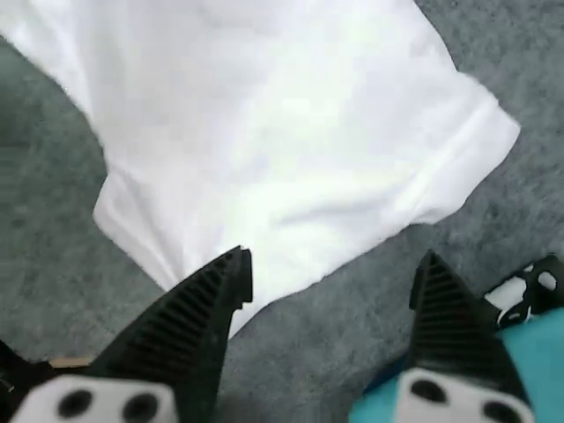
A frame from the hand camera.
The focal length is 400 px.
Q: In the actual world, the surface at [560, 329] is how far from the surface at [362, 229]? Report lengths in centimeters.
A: About 11.5 cm, straight-line.
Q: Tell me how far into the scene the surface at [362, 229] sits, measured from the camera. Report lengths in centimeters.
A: Looks like 24.1 cm.
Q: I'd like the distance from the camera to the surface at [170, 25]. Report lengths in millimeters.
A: It's roughly 203 mm from the lens.
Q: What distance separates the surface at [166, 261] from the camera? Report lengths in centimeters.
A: Roughly 24.3 cm.
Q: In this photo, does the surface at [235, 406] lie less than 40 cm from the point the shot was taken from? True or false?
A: true
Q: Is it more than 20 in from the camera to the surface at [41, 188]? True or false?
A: false
